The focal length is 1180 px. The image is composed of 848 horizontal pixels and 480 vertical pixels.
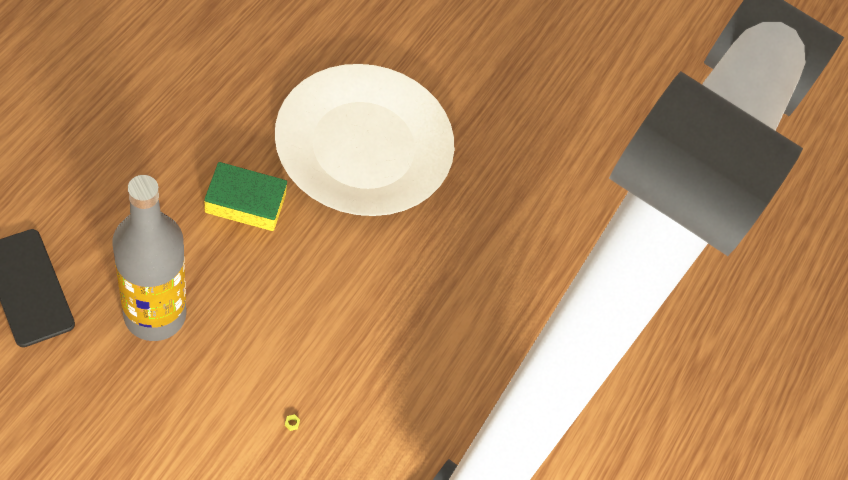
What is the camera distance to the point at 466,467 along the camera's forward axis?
45.53 inches

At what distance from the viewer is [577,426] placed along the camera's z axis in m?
1.473

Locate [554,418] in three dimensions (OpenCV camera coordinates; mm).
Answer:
(112, 153, 1017)

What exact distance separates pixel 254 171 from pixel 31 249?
0.959 feet

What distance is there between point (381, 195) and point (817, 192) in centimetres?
63.7

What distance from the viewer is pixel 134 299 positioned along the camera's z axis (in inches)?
52.86

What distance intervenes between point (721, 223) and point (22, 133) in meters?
1.070

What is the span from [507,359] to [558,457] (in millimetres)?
139

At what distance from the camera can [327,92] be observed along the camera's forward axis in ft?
5.376

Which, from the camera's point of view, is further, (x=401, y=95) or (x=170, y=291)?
(x=401, y=95)

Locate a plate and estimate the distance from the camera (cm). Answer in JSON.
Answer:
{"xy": [364, 139], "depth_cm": 162.0}

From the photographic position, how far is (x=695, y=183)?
2.478 ft

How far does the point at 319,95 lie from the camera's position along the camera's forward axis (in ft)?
5.358

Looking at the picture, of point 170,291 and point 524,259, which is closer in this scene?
point 170,291

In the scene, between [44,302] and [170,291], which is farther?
[44,302]

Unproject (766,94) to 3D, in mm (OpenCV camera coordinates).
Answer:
(253, -107, 874)

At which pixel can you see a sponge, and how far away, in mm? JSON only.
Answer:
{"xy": [245, 196], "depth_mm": 1513}

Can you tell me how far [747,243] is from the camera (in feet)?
5.393

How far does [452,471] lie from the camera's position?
1.260m
